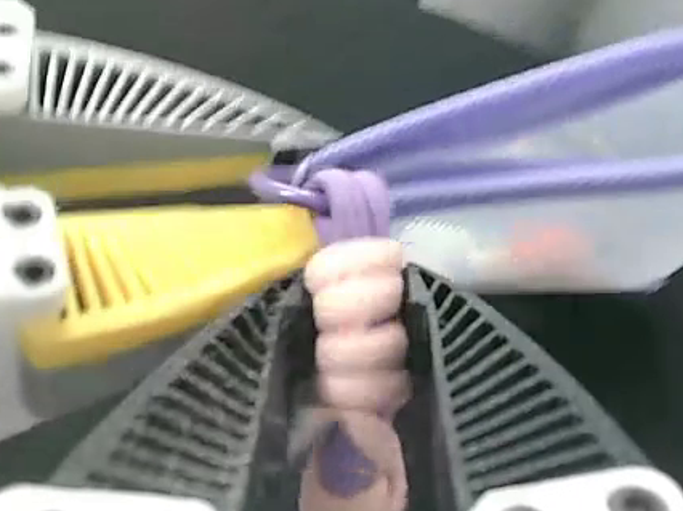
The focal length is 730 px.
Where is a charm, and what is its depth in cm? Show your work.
Position in the image: (356, 325)
Edge pixels: (318, 392), (407, 394)
Span in the image = √((407 - 318)² + (394 - 392)²) = 89 px
Actual span ≈ 1.5 cm
Distance from the camera = focal length × actual span / span in the image = 730 × 1.5 / 89 = 12.3 cm
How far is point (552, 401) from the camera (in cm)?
9.3
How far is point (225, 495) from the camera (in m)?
0.079
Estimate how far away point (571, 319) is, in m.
0.301
